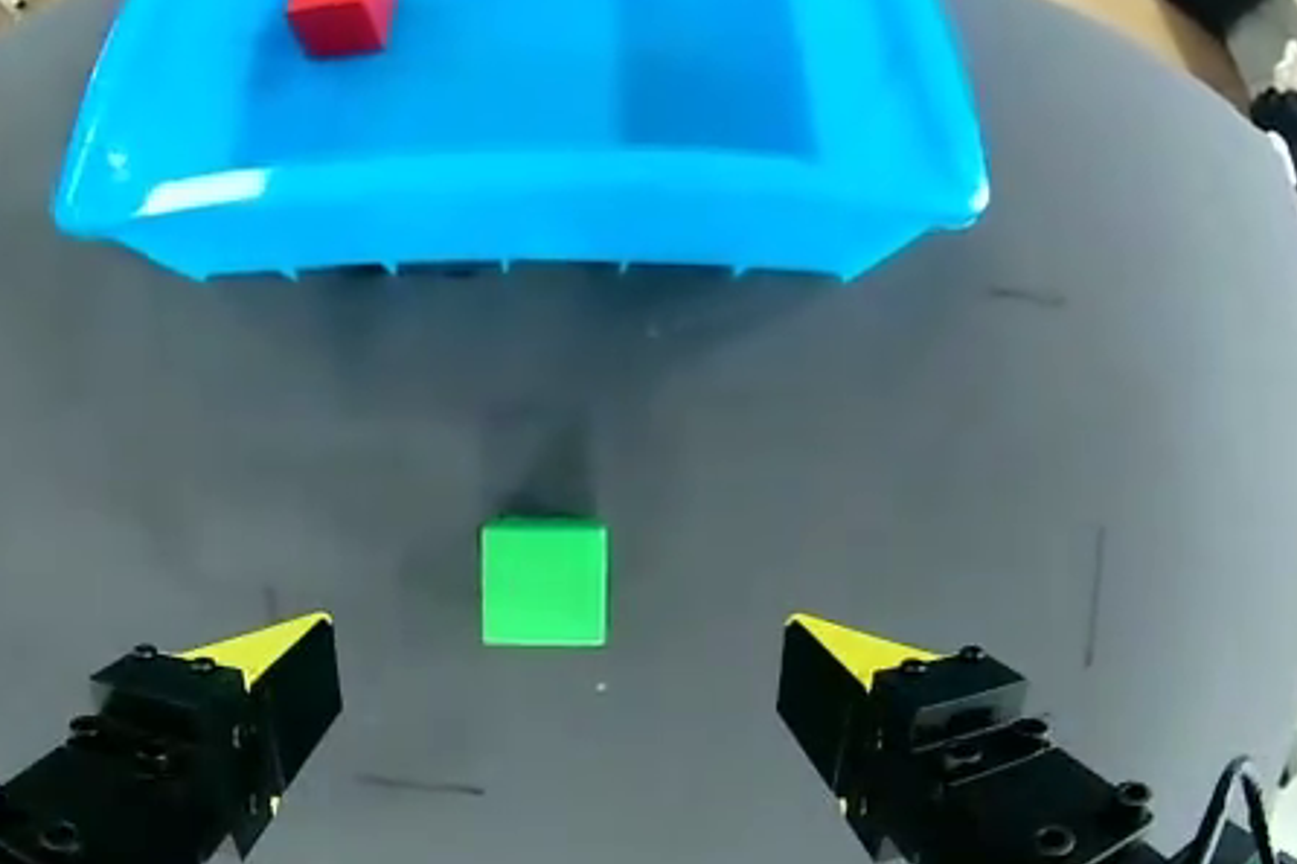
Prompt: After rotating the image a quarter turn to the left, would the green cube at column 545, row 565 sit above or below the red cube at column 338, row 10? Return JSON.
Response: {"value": "above"}

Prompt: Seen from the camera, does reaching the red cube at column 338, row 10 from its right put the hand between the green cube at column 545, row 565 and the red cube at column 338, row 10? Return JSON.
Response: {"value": "yes"}

